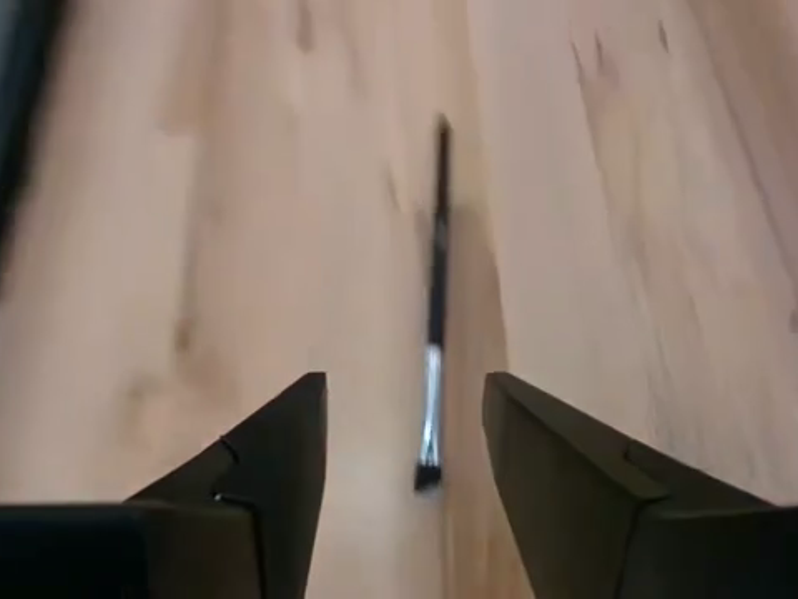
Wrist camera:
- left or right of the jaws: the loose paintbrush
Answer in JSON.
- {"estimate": "right"}
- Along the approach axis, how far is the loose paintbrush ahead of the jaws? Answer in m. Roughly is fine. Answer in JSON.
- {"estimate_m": 0.10}
